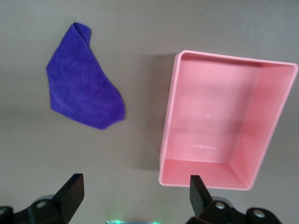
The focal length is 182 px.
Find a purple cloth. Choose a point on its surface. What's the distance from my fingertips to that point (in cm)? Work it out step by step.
Where the fingertips would meet: at (138, 178), depth ≈ 16.4 cm
Purple cloth: at (83, 89), depth ≈ 45.2 cm
Ahead = object depth - fingertip depth = 45.2 - 16.4 = 28.8 cm
Right of the fingertips ≈ -15.7 cm
Down from the fingertips ≈ -11.8 cm
Total distance = sqrt(ahead^2 + right^2 + down^2) = sqrt(28.8^2 + (-15.7)^2 + (-11.8)^2) = 34.9 cm
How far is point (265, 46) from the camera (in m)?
0.432
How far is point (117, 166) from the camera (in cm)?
54.3
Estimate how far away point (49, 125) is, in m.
0.488
